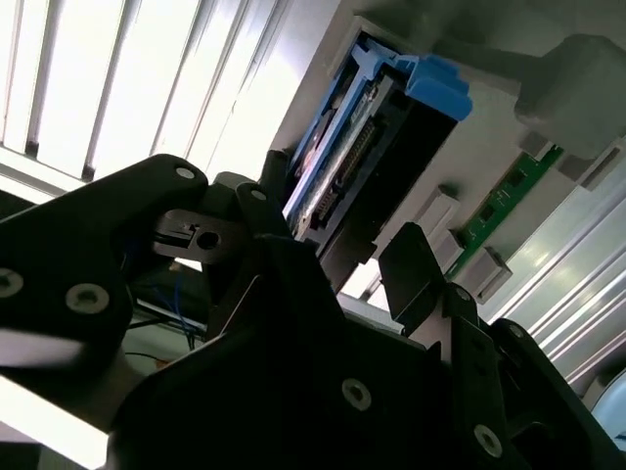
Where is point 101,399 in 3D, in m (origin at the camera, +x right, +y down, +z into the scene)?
(-0.033, 0.026, 0.060)

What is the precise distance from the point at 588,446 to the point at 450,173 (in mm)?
207

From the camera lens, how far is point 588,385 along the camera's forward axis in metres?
0.389

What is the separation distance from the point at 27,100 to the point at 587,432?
33.2 centimetres

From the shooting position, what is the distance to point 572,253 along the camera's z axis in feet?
1.023

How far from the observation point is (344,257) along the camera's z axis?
0.428 ft

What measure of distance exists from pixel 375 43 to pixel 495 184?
0.150 m

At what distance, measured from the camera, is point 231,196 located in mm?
115

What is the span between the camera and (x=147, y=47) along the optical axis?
0.783 feet

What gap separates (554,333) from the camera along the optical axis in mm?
357

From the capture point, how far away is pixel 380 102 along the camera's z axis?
107 mm

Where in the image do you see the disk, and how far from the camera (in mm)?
(342, 156), 119 mm

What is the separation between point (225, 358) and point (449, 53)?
8.27 inches

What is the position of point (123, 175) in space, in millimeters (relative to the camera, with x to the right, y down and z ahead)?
(-44, -13, 90)

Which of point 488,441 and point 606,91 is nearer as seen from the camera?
point 488,441

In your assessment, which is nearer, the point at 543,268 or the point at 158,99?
the point at 158,99

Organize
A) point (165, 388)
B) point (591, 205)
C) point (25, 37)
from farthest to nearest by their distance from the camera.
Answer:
point (591, 205) > point (25, 37) > point (165, 388)

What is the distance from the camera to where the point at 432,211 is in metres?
0.277
